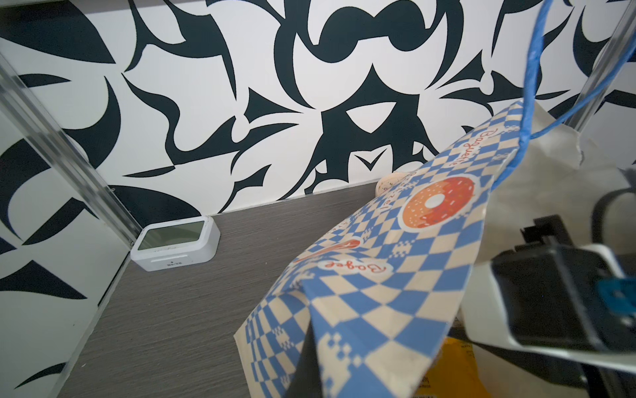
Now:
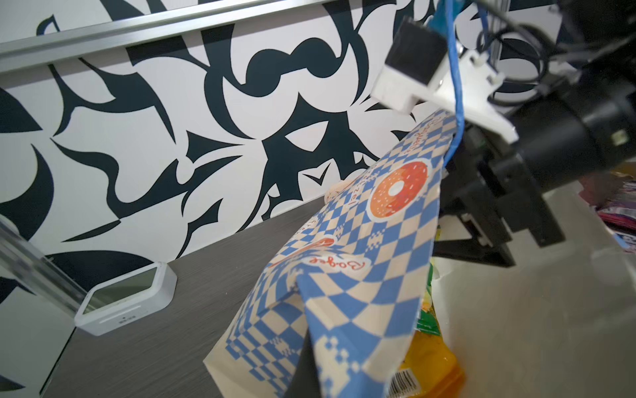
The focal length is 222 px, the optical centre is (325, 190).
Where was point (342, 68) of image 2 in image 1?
[428, 43]
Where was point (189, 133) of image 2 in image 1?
[250, 91]
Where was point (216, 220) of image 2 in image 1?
[260, 184]
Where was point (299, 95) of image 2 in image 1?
[372, 67]
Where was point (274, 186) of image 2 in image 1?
[323, 162]
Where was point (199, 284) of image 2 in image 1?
[240, 246]
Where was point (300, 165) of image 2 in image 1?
[355, 146]
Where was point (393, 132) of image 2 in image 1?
[463, 127]
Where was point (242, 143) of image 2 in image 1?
[301, 111]
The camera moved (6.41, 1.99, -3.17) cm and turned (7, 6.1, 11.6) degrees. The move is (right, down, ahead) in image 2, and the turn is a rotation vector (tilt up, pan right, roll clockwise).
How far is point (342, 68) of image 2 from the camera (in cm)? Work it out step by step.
Match in image 1: (428, 43)
Lens distortion: small, but non-square pixels can throw off triangulation
Depth by eye ≈ 53.6 cm
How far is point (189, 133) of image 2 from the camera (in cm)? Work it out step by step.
Match in image 1: (250, 91)
Lens distortion: small, but non-square pixels can throw off triangulation
Depth by eye ≈ 46.0 cm
